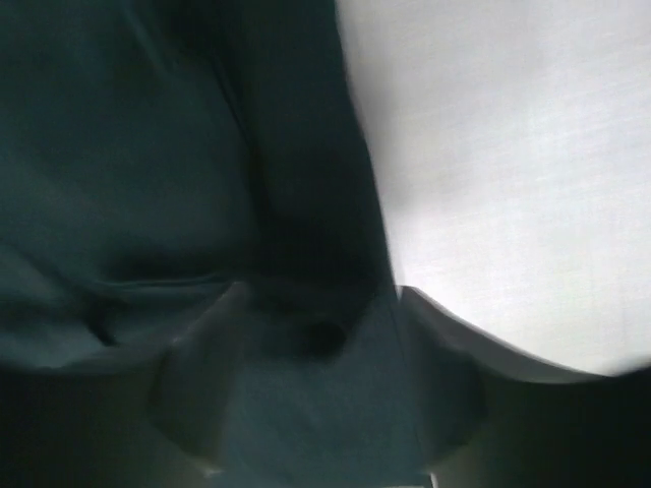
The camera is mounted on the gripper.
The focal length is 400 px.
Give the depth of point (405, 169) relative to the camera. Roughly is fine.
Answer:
The distance between the lens and point (405, 169) is 18 cm.
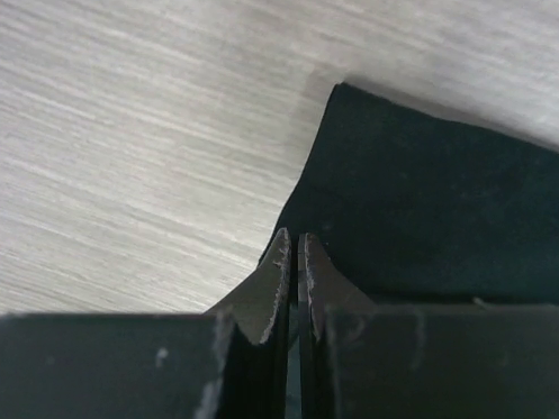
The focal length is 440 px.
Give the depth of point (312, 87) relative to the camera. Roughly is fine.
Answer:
The distance between the lens and point (312, 87) is 18 cm.
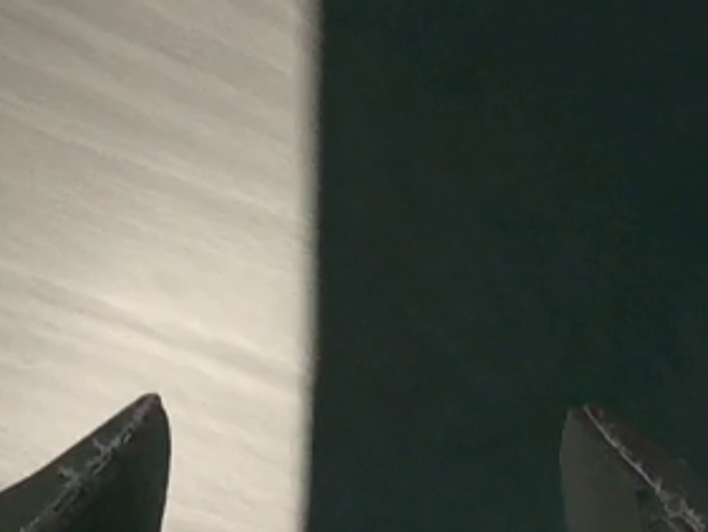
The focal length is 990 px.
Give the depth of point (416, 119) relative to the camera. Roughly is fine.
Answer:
The distance between the lens and point (416, 119) is 32 cm.
